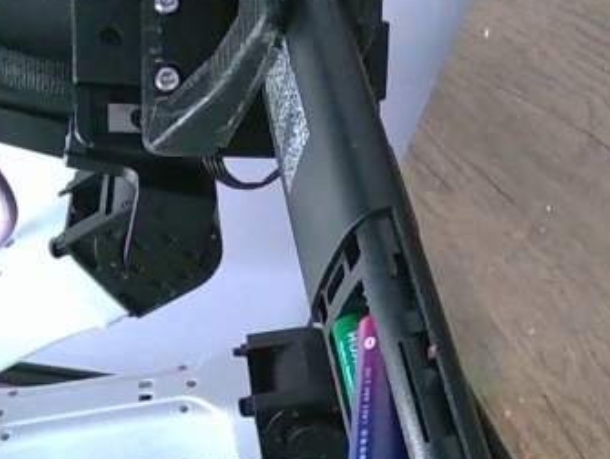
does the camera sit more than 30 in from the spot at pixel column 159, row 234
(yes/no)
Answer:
No.
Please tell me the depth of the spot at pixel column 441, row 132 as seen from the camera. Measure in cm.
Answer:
It's roughly 61.9 cm from the lens.
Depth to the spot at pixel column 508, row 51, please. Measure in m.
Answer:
It's about 0.544 m away.
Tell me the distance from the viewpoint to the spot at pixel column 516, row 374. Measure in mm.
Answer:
It's 446 mm away.
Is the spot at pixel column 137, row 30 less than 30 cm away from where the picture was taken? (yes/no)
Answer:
Yes.
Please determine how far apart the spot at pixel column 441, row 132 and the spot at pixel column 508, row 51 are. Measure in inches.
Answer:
It's about 3.8 in.
